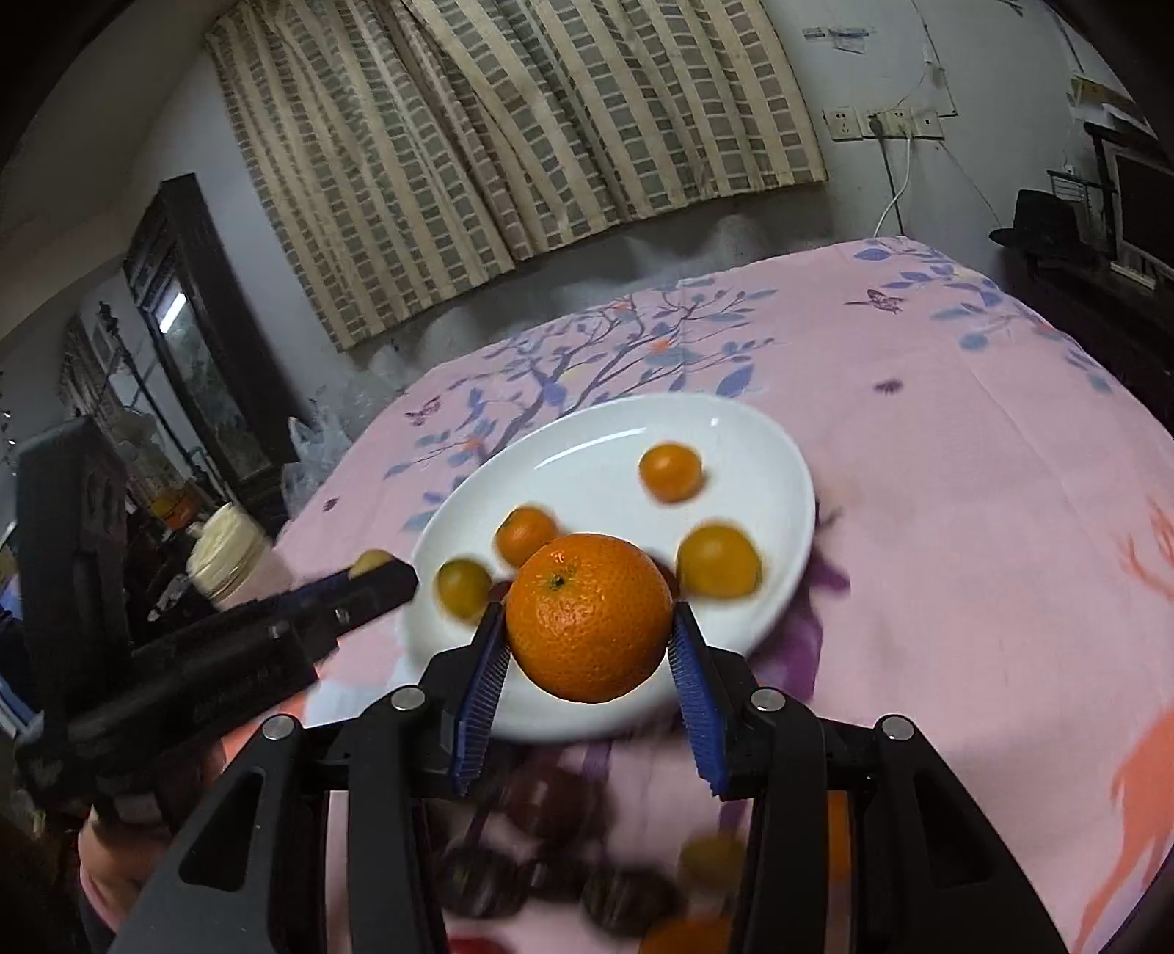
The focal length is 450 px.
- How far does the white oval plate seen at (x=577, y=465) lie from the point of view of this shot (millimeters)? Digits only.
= 347
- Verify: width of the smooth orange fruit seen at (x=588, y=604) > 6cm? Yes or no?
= No
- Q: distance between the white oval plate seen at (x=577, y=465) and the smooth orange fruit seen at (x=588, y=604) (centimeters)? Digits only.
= 24.7
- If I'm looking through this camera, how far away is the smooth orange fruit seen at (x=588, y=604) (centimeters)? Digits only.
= 10.5
